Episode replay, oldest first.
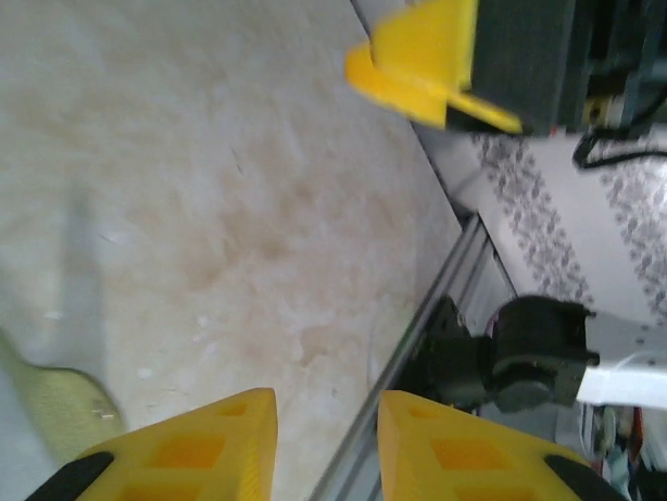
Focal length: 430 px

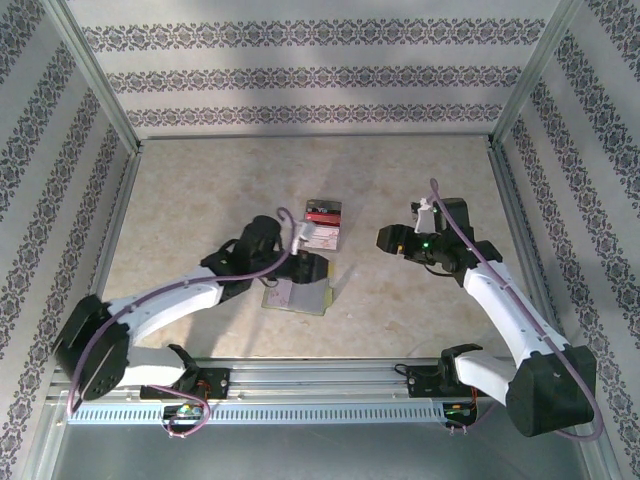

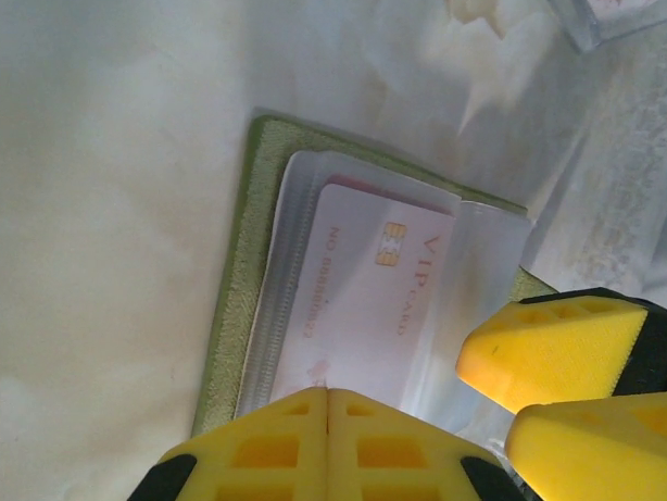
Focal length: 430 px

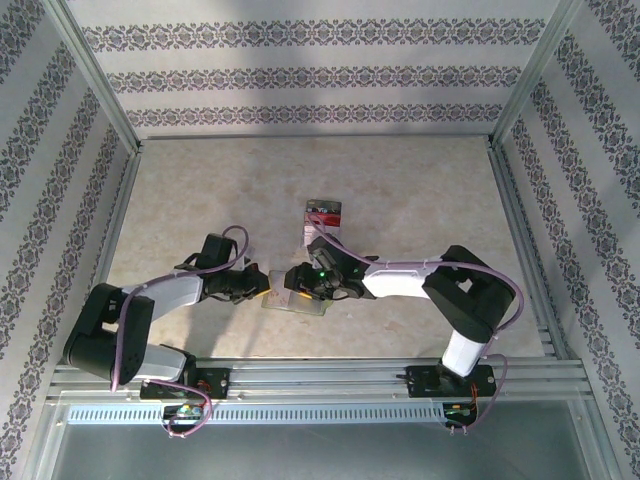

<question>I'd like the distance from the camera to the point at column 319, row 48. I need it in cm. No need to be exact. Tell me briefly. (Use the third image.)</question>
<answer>Maybe 9 centimetres.</answer>
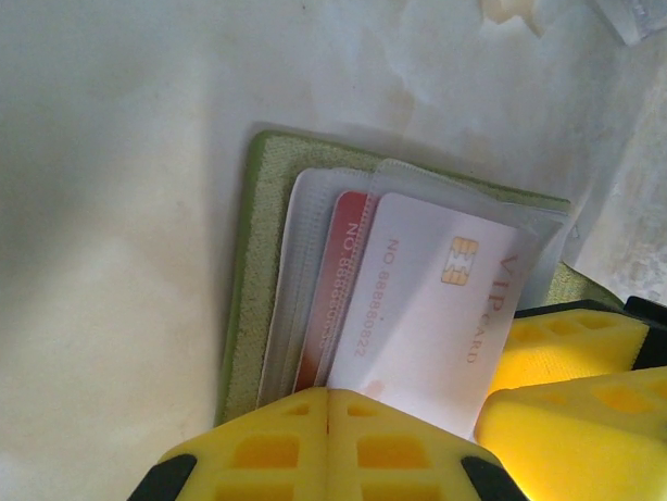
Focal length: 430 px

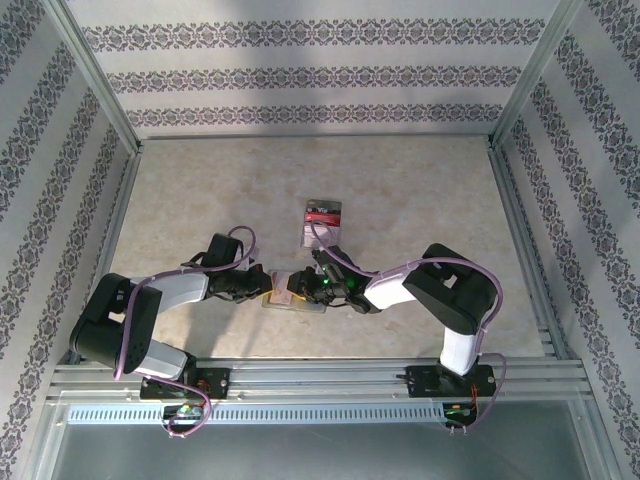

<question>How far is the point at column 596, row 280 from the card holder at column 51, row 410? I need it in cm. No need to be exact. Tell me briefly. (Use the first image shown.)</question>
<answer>Around 68 centimetres.</answer>
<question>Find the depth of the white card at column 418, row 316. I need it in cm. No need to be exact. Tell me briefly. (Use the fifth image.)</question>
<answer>Looks like 10 centimetres.</answer>
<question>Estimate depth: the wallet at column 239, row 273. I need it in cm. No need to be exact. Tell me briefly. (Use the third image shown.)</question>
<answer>The camera is 9 centimetres from the wallet at column 239, row 273.</answer>
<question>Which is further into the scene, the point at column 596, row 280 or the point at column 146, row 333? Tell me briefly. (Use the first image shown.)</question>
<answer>Probably the point at column 596, row 280.</answer>
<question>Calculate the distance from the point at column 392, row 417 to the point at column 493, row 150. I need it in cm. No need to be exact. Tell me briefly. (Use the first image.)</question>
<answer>Estimated: 61 centimetres.</answer>
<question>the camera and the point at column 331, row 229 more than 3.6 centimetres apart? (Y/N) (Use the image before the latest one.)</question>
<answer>Y</answer>
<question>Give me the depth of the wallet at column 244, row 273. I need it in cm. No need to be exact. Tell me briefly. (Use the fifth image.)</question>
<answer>That's 8 centimetres.</answer>
